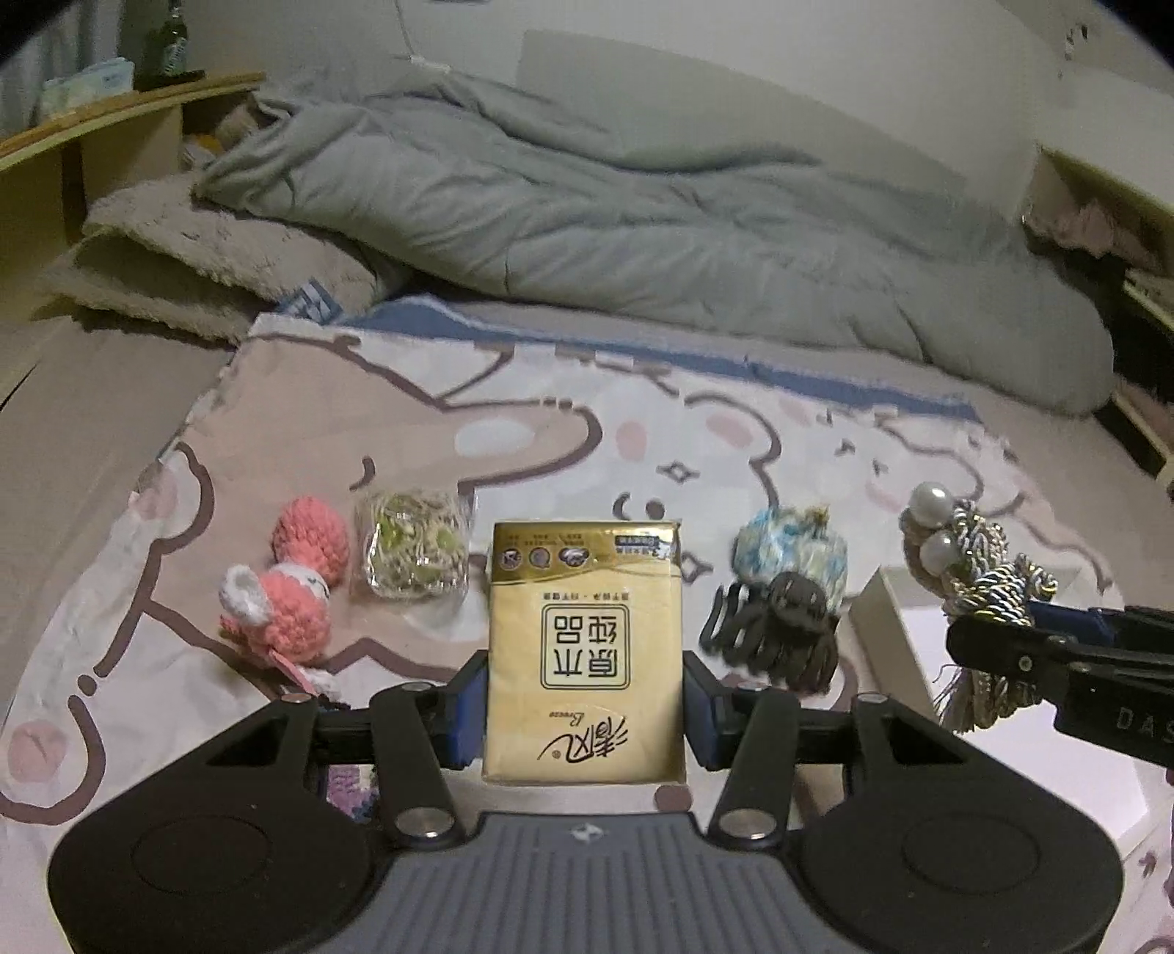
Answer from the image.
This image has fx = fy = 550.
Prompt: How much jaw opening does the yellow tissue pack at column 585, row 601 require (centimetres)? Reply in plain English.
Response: Measured across, the yellow tissue pack at column 585, row 601 comes to 5.0cm.

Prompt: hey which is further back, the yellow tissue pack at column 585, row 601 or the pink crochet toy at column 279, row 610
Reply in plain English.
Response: Of the yellow tissue pack at column 585, row 601 and the pink crochet toy at column 279, row 610, the one sitting further away is the pink crochet toy.

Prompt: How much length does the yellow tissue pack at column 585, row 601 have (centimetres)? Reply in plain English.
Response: Measured along its longest side, the yellow tissue pack at column 585, row 601 is about 7.0cm.

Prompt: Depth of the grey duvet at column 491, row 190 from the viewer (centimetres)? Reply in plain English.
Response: The depth of the grey duvet at column 491, row 190 is 59.2cm.

